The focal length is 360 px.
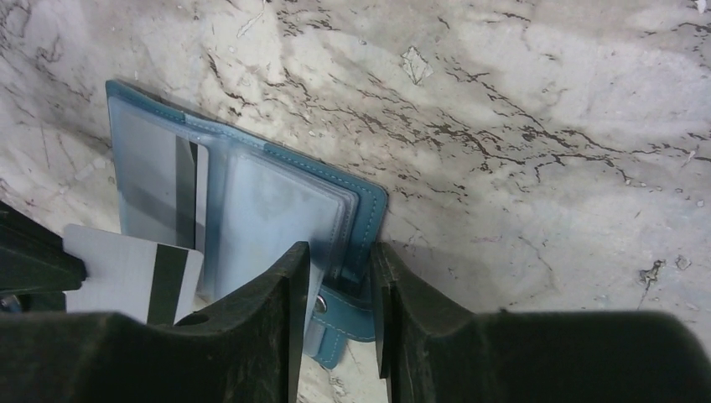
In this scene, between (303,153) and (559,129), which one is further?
(303,153)

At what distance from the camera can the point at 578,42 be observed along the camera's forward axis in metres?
0.100

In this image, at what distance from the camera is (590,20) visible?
3.84 inches

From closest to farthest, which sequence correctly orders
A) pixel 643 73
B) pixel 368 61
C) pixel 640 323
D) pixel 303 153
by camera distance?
1. pixel 640 323
2. pixel 643 73
3. pixel 368 61
4. pixel 303 153

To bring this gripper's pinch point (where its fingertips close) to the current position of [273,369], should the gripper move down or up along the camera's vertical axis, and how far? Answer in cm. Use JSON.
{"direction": "down", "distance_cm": 1.7}

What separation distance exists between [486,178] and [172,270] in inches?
5.66

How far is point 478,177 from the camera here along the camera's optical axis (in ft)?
0.410

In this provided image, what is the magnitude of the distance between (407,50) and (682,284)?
0.368 ft

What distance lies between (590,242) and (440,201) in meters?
0.050

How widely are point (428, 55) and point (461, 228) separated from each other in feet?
0.201

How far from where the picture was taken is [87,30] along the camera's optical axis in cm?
18.3

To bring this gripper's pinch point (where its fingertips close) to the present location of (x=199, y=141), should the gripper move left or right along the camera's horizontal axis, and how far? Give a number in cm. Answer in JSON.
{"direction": "left", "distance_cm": 6.3}

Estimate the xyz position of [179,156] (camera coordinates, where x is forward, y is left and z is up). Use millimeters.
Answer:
(167, 83, 22)

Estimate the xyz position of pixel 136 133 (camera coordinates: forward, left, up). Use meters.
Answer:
(0.174, 0.107, 0.034)

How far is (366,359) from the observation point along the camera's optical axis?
0.177 meters

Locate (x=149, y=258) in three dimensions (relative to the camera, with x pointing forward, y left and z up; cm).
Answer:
(16.2, 9.4, -2.4)

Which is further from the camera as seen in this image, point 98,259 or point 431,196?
point 98,259

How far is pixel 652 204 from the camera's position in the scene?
0.106 metres

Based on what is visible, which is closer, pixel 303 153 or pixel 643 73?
pixel 643 73

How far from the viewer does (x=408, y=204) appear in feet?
0.458

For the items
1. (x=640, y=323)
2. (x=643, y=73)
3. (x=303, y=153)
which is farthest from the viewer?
(x=303, y=153)

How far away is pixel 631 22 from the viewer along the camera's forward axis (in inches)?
3.71

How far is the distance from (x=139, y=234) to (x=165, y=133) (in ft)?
0.232

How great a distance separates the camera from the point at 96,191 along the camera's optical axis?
230mm

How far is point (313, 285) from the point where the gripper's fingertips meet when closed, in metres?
0.023

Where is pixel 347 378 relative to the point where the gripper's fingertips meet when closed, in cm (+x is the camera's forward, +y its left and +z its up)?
(3.9, -0.1, -7.2)
